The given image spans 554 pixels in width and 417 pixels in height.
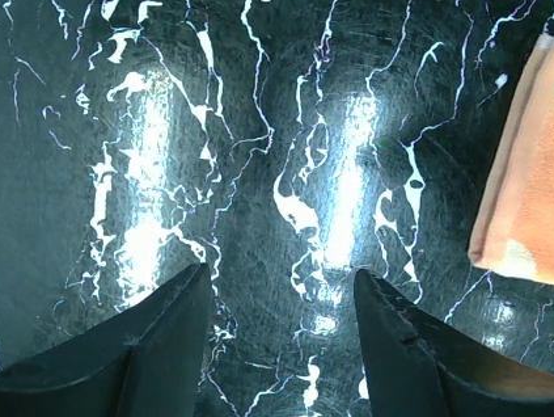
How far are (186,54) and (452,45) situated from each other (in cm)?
12.8

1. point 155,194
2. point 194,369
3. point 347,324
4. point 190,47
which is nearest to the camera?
point 194,369

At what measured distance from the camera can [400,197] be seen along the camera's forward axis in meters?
0.267

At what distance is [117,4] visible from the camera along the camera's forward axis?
0.774 ft

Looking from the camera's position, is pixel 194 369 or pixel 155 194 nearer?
pixel 194 369

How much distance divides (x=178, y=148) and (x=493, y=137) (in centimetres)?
16.0

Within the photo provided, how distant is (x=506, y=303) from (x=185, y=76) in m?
0.215

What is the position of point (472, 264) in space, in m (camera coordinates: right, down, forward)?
(0.108, 0.031, 0.280)

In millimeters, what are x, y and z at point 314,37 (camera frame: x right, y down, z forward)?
(18, -81, 243)

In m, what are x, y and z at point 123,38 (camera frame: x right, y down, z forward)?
(-0.072, -0.079, 0.240)

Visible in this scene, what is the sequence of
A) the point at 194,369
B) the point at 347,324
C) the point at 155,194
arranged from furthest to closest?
the point at 347,324 → the point at 155,194 → the point at 194,369

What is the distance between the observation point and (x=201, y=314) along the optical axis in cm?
13.4

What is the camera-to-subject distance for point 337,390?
0.301m

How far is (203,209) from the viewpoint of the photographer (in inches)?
10.47

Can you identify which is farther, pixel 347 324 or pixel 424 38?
pixel 347 324

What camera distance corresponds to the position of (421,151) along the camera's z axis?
26.0 cm

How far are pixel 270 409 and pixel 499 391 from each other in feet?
0.864

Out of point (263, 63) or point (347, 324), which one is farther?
point (347, 324)

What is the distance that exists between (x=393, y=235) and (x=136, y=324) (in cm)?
19.9

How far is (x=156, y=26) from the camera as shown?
0.784ft

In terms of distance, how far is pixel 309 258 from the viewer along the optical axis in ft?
0.905

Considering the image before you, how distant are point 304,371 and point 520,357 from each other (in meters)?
0.130

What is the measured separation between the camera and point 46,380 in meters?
0.064
